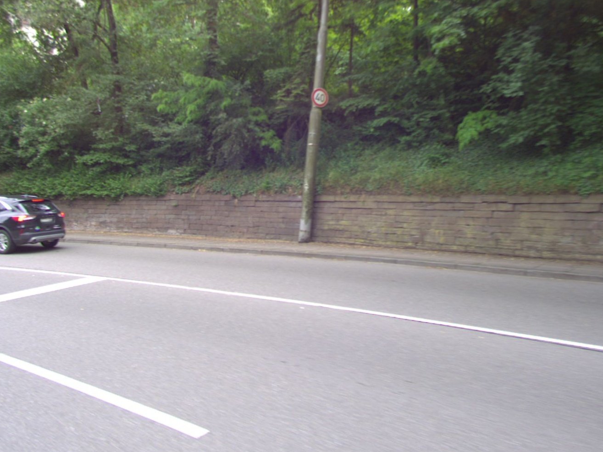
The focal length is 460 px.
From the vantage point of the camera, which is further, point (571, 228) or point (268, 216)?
point (268, 216)

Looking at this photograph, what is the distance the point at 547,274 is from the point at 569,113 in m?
6.57

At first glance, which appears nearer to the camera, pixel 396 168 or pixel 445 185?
pixel 445 185

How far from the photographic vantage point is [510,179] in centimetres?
1230

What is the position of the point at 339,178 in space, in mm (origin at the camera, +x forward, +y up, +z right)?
(15066, 1534, 1218)

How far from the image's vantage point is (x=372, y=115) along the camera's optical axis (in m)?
17.6

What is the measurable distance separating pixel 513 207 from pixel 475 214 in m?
0.93

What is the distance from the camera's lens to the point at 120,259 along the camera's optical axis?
11520 millimetres

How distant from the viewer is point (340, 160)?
15909mm

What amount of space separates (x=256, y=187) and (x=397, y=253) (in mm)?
6493

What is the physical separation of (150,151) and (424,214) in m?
12.1

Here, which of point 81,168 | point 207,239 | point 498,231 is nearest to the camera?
point 498,231

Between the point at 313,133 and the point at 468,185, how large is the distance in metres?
4.96

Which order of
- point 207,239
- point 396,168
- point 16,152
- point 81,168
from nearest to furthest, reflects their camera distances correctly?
1. point 396,168
2. point 207,239
3. point 81,168
4. point 16,152

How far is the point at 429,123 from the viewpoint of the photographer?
48.2ft

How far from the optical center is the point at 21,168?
2156 cm

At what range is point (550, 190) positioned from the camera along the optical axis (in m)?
11.6

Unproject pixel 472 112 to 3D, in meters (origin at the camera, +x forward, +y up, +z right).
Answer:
(15.48, 3.66, 5.61)

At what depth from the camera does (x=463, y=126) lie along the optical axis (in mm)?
14850

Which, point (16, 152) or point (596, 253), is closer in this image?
point (596, 253)

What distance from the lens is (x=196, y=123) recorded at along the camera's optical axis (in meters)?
19.5

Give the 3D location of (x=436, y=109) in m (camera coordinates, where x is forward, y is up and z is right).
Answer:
(14.91, 3.63, 4.28)

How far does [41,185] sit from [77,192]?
221 centimetres
